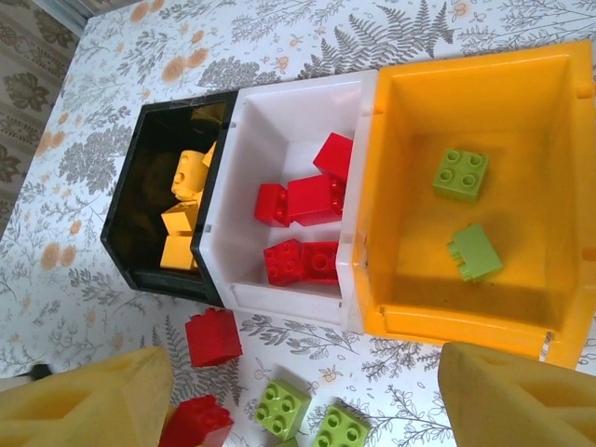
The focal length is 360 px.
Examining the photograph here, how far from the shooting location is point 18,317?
18.92 inches

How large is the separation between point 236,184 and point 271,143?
2.57 inches

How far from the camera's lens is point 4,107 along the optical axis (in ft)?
2.012

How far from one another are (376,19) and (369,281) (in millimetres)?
287

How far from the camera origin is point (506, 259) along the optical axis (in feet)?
0.825

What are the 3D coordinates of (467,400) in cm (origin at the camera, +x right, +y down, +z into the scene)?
(3.7, 3.9, 8.0)

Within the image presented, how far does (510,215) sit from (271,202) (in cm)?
18.4

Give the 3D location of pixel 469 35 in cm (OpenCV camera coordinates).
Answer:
(14.9, -16.5, 31.7)

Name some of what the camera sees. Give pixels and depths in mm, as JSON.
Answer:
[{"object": "black bin", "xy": [150, 252], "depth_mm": 369}, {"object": "orange bin", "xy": [466, 330], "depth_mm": 215}, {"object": "white bin", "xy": [280, 106], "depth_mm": 300}]

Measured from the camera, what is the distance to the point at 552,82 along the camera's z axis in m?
0.219

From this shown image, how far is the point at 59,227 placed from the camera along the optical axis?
50.0cm

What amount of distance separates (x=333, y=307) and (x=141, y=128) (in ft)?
0.834

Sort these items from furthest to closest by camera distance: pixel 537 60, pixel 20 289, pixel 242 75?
pixel 20 289 → pixel 242 75 → pixel 537 60

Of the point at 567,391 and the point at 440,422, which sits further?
the point at 440,422

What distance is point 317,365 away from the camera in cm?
28.9

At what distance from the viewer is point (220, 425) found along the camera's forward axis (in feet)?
0.855

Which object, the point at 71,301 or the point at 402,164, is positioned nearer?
the point at 402,164

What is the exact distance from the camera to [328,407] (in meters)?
0.276
